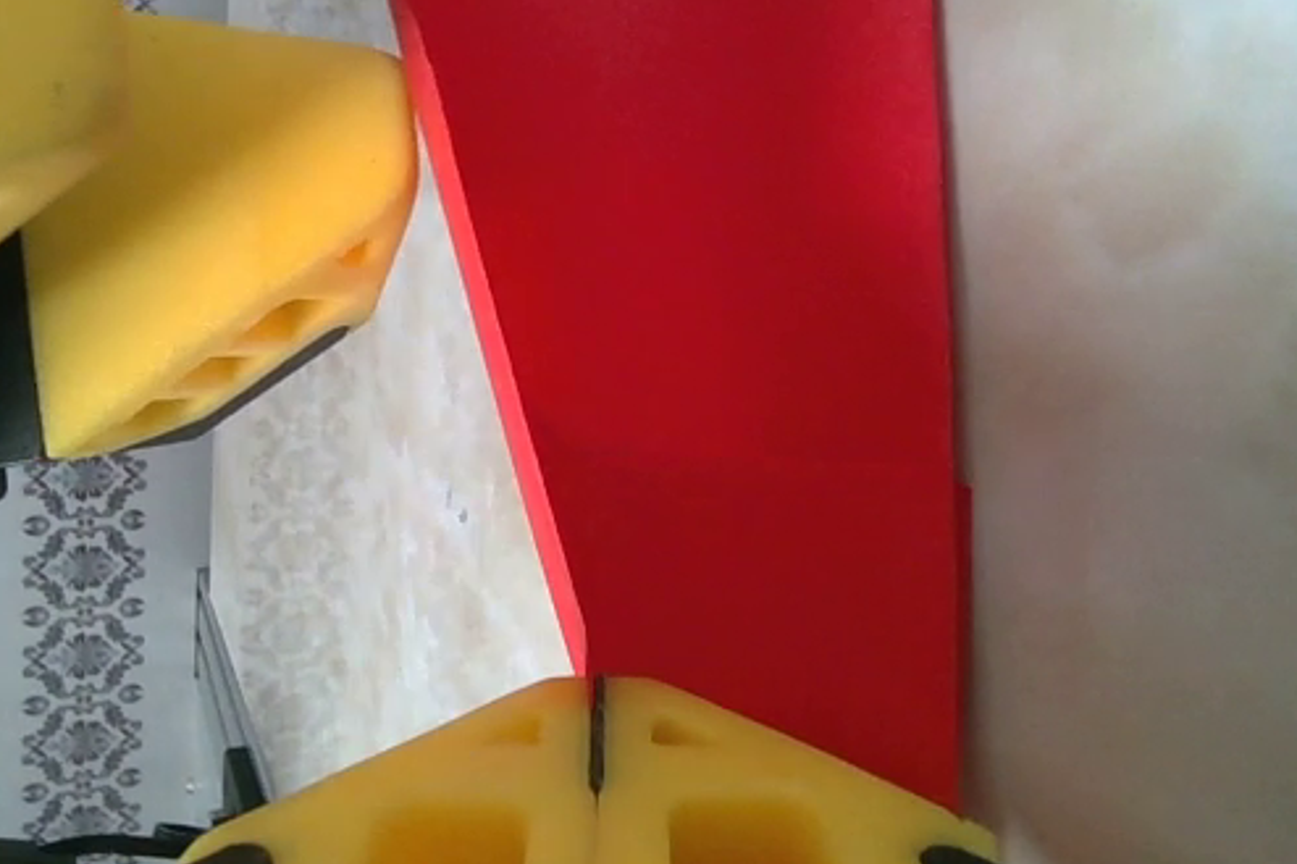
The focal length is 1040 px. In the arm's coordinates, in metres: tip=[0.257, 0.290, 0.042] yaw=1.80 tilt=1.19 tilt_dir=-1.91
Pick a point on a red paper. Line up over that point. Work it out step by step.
Red paper: at (728, 227)
Going straight down, the gripper lands at: (777, 706)
Error right in the picture ≈ -0.010 m
Error up in the picture ≈ 0.050 m
Picture right, in the arm's axes = (cos(yaw), sin(yaw)) = (cos(1.80), sin(1.80)) = (-0.227, 0.974)
Picture up, in the arm's axes = (-sin(yaw), cos(yaw)) = (-0.974, -0.227)
Move = error right × picture right + error up × picture up = -0.010 × (-0.227, 0.974) + 0.050 × (-0.974, -0.227) = (-0.046, -0.021) m
Goal = tip + move = (0.257, 0.290) + (-0.046, -0.021) = (0.211, 0.269) m
Distance to move = √((-0.046)² + (-0.021)²) = 0.051 m
Lined up before the move (within 0.02 m)? 0.051 ≥ 0.02, so no
